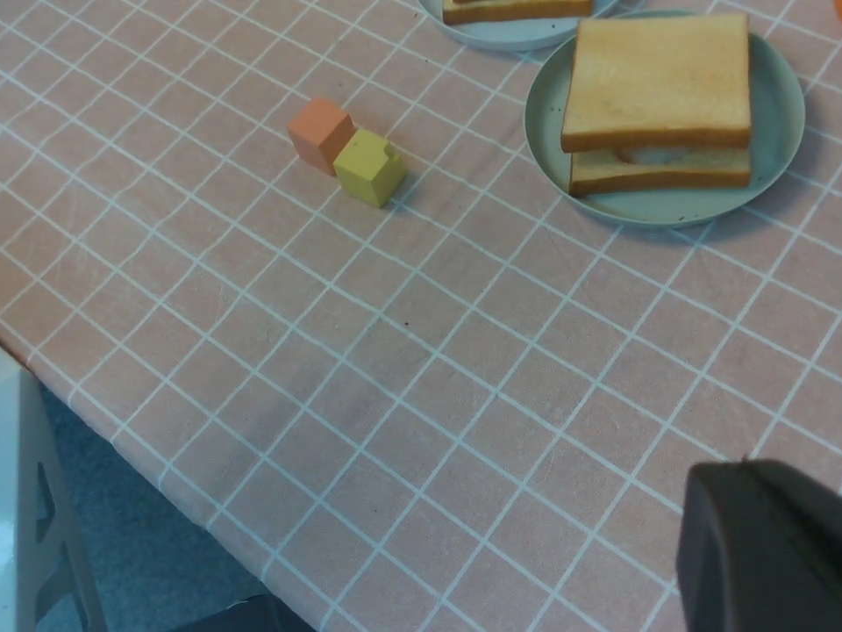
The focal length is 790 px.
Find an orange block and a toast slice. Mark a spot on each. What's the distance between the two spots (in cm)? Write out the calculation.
Orange block: at (320, 128), depth ≈ 57.4 cm
Toast slice: at (660, 95), depth ≈ 53.2 cm
Offset across the image ≈ 23.2 cm
Depth offset = 57.4 − 53.2 = 4.2 cm
Total distance = √(offset across the image² + depth offset²) = √(23.2² + 4.2²) = 23.6 cm
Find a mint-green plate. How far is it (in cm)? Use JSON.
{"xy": [671, 207], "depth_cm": 54.6}
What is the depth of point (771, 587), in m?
0.084
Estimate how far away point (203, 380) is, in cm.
54.7
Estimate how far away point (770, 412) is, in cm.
47.5
